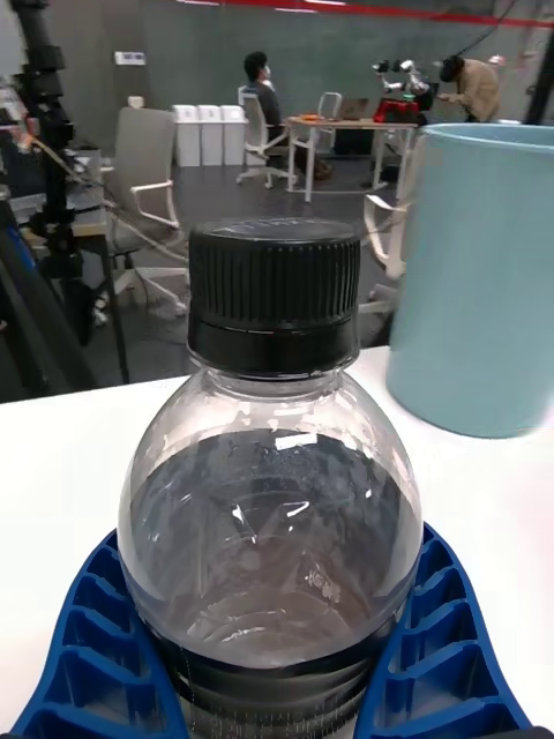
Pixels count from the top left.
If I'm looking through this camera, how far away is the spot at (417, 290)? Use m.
0.360 m

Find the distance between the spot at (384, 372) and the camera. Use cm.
46.1 cm

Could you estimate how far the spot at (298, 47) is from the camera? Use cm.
605.2 cm

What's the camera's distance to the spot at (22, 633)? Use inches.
9.1 in

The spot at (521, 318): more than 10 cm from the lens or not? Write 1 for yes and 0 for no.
1

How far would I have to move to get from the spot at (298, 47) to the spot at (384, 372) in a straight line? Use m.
7.103 m

